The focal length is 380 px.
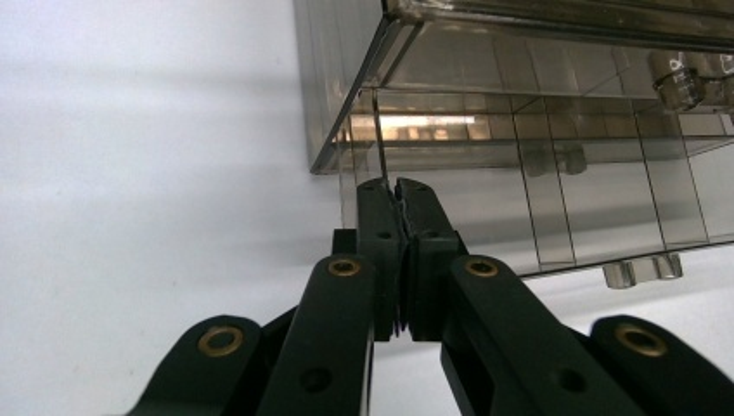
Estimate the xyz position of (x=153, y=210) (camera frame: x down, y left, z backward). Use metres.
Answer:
(0.001, 0.084, -0.147)

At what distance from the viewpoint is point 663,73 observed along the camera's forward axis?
11.7 cm

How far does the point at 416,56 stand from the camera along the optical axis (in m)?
0.091

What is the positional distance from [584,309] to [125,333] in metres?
0.211

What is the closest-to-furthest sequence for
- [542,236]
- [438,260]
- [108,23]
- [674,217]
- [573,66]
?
[438,260] < [573,66] < [108,23] < [542,236] < [674,217]

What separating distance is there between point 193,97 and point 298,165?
0.174 ft

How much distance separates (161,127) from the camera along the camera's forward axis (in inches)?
6.08

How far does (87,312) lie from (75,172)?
0.053 meters

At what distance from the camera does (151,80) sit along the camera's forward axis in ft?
0.515

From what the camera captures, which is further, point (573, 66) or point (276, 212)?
point (276, 212)

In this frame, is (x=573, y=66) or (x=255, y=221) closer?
(x=573, y=66)

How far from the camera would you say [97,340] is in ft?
0.438

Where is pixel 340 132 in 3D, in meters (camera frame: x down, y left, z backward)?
(-0.023, 0.008, -0.114)

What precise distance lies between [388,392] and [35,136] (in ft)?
0.563

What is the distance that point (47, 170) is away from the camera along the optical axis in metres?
0.139

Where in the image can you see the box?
[535, 174]

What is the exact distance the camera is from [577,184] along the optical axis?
212mm

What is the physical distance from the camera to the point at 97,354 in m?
0.133
